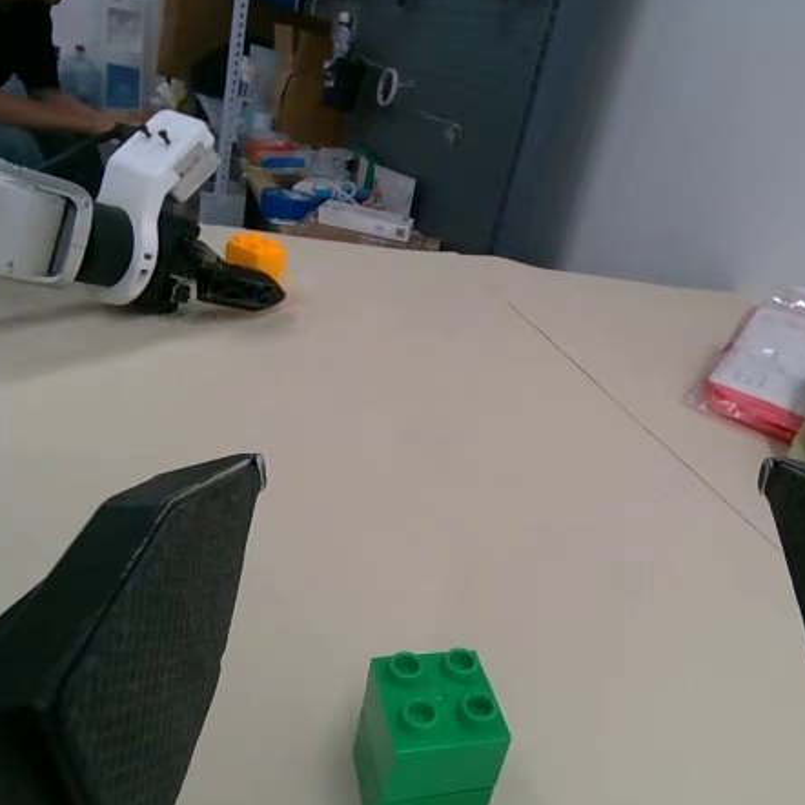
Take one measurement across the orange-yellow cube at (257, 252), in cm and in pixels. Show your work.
Physical size ≈ 4.4 cm
Endpoints: (228, 241), (287, 264)
Size in the image = √((287 − 228)² + (264 − 241)²) = 63 px
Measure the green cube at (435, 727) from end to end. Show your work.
Physical size ≈ 3.6 cm
Endpoints: (427, 654), (444, 795)
Size in the image = √((444 − 427)² + (795 − 654)²) = 142 px
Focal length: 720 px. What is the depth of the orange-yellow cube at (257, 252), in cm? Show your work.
Depth = focal length × physical size / size in the image = 720 × 4.4 / 63 = 50.3 cm
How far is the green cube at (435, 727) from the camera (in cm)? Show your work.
Depth = focal length × physical size / size in the image = 720 × 3.6 / 142 = 18.3 cm
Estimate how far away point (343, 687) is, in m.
0.233
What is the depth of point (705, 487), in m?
0.423
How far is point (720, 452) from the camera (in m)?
0.473
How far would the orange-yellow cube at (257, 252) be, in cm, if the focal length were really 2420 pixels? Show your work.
Depth = focal length × physical size / size in the image = 2420 × 4.4 / 63 = 169.0 cm
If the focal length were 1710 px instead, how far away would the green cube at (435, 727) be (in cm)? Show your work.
Depth = focal length × physical size / size in the image = 1710 × 3.6 / 142 = 43.4 cm
